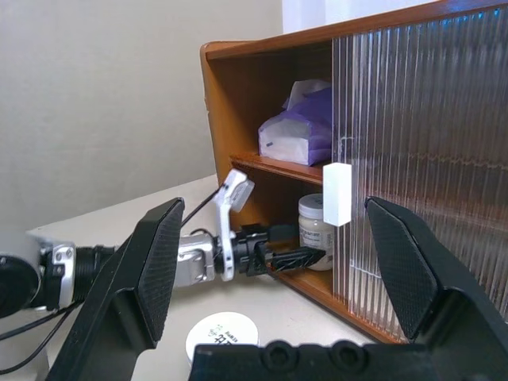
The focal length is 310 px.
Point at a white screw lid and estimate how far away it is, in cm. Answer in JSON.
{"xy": [219, 329], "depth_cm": 24.8}
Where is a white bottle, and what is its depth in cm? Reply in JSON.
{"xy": [316, 233], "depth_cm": 36.3}
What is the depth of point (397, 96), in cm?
22.9
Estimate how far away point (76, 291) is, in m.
0.305
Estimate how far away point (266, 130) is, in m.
0.408
